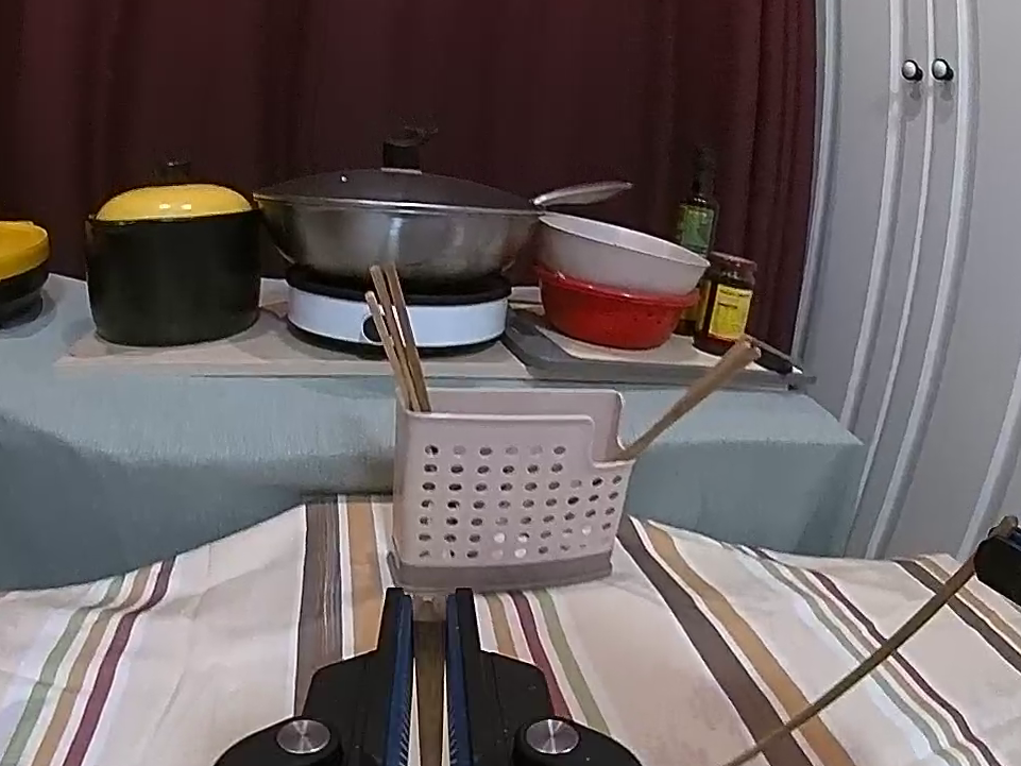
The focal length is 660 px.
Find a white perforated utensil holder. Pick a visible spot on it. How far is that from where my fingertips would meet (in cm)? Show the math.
Where the fingertips would meet: at (427, 618), depth ≈ 13.1 cm
White perforated utensil holder: at (509, 483), depth ≈ 48.1 cm
Forward = object depth - fingertip depth = 48.1 - 13.1 = 35.0 cm
Right of the fingertips ≈ 6.0 cm
Down from the fingertips ≈ -0.8 cm
Total distance = sqrt(forward^2 + right^2 + down^2) = sqrt(35.0^2 + 6.0^2 + (-0.8)^2) = 35.5 cm
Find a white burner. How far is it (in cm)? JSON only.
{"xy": [443, 325], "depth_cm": 66.2}
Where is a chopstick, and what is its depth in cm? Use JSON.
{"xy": [745, 349], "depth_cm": 43.2}
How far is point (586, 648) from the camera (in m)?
0.453
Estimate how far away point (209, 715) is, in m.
0.364
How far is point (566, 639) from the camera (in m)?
0.464
